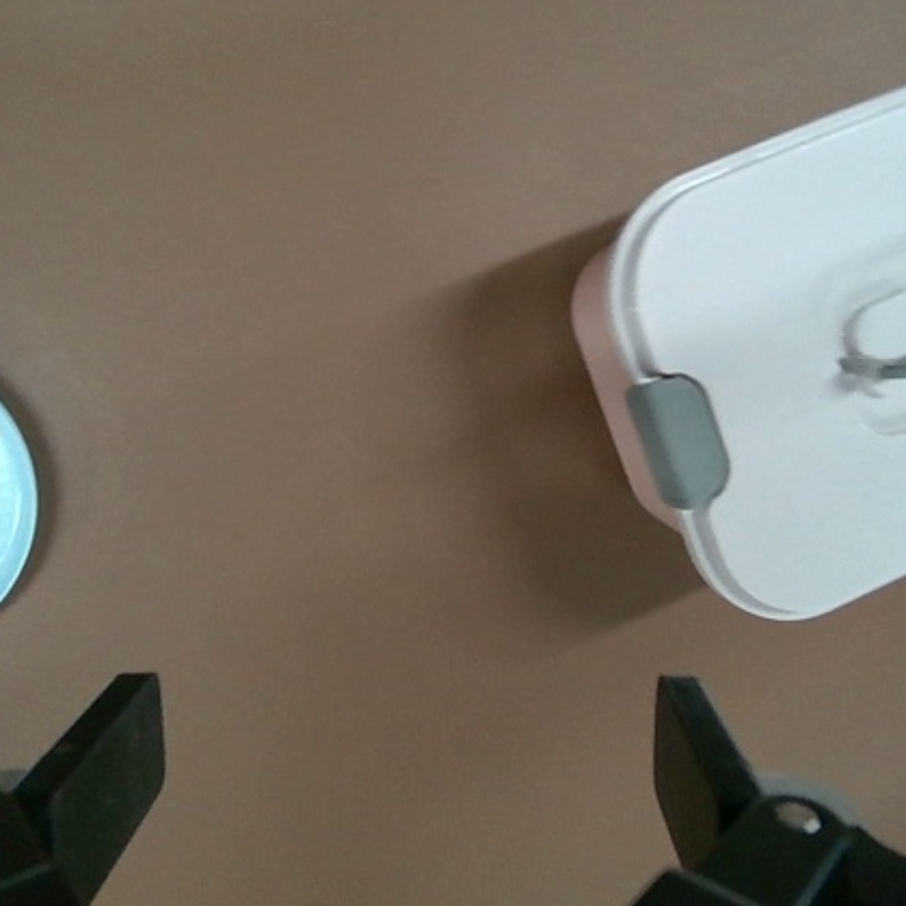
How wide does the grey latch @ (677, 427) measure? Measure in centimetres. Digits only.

3.5

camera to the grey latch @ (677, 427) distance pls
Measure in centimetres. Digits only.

40.3

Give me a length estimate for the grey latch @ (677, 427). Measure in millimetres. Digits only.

66

